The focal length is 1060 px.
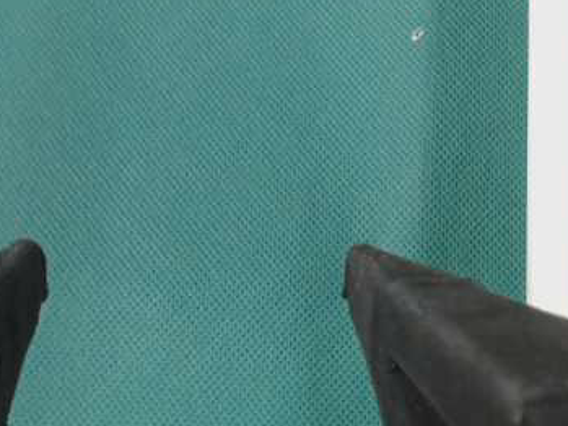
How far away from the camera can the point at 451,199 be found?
0.830ft

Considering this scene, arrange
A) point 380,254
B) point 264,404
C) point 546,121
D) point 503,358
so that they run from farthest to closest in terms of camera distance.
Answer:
point 264,404 → point 546,121 → point 380,254 → point 503,358

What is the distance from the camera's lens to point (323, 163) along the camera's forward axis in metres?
0.253

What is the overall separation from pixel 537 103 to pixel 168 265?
89 mm

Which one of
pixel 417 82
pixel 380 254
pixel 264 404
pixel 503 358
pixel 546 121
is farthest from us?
pixel 417 82

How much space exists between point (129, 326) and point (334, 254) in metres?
0.050

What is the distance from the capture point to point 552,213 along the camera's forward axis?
0.212 metres

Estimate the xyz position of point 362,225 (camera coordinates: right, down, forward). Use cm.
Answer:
(1.8, 0.3, 25.0)

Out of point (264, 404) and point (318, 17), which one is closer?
point (264, 404)

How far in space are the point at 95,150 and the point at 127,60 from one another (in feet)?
0.079

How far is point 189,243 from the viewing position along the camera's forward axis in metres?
0.246

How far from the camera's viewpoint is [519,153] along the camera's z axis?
25.7cm

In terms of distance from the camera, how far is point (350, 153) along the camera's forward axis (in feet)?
0.834

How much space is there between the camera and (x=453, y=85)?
260 millimetres

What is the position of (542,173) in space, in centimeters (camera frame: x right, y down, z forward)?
(5.1, -0.8, 21.4)

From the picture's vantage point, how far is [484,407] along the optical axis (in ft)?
0.343

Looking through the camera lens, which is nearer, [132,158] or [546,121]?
[546,121]

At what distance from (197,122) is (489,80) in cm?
7.2

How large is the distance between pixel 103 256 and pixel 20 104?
0.139ft

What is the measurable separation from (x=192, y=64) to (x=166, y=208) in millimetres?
37

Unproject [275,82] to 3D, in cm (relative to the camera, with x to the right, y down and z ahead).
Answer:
(-0.2, -3.2, 25.7)

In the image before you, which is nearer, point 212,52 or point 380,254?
point 380,254

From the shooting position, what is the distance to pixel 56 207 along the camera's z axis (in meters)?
0.245
